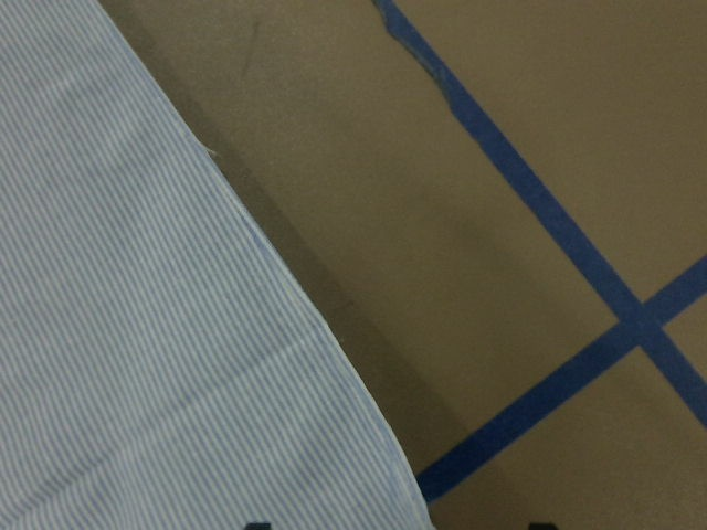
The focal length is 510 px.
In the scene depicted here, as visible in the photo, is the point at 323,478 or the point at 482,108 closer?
the point at 323,478

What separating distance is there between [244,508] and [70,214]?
0.12 m

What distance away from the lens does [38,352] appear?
181 millimetres

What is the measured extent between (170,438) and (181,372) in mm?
22

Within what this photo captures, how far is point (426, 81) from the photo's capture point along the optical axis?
195 millimetres

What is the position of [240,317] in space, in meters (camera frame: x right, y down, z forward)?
(-0.041, 0.019, 0.181)

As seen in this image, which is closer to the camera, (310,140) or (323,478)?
(323,478)

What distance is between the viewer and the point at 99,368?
0.589 ft

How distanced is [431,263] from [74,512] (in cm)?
14.9

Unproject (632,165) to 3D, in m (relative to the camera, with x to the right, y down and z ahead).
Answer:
(0.102, -0.036, 0.188)

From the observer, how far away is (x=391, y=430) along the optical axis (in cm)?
17.3

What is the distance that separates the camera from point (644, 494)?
0.17 metres

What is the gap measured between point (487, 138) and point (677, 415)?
0.383 feet

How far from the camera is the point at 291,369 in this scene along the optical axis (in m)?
0.18

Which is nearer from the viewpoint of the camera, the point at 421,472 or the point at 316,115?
the point at 421,472

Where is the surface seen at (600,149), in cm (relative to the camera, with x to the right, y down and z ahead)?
(9.1, -4.2, 18.9)

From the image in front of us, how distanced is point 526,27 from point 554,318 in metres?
0.11

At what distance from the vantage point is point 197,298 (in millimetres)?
183

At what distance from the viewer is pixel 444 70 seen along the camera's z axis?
19.5cm

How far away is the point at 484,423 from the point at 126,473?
12.2cm

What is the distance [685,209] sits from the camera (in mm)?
184
